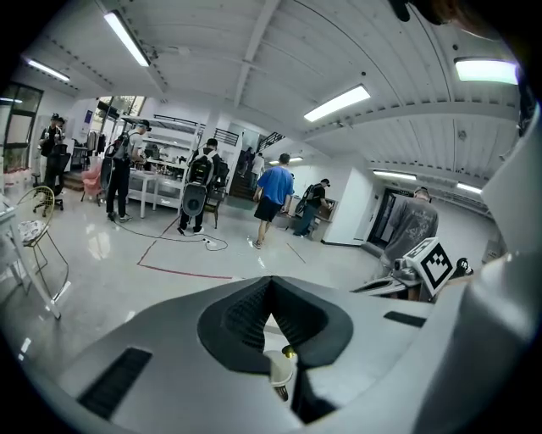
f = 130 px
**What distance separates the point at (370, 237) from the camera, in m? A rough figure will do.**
~4.42 m

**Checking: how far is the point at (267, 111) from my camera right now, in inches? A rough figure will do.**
~105 in

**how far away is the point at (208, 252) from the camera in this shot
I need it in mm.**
~1645 mm

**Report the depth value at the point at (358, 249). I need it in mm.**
~4013 mm

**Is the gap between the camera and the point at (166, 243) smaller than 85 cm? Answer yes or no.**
no

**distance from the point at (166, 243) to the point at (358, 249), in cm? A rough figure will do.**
~544 cm

